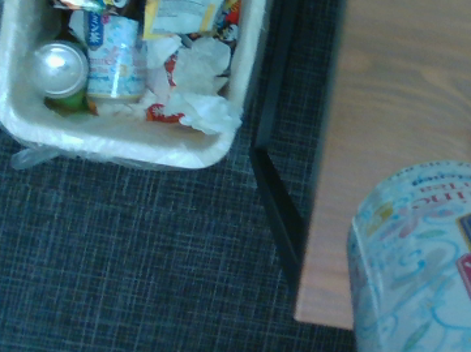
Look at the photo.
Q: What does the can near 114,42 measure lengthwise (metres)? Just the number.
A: 0.084
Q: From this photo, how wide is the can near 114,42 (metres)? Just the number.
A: 0.053
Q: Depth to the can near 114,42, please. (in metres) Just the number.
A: 0.769
